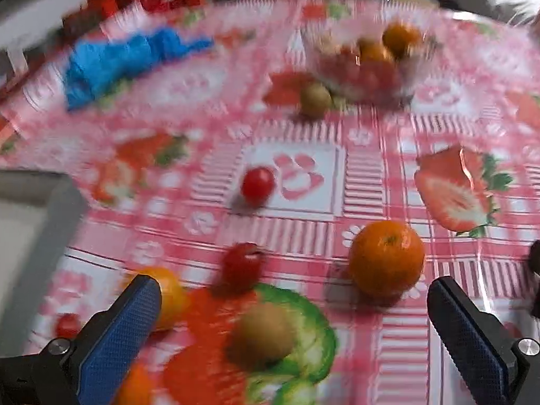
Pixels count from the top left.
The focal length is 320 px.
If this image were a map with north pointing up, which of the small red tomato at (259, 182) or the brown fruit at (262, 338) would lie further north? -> The small red tomato.
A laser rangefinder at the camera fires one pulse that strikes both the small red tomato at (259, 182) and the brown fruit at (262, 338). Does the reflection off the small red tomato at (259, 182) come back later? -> Yes.
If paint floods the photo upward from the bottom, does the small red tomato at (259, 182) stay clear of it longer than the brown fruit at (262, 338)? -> Yes.
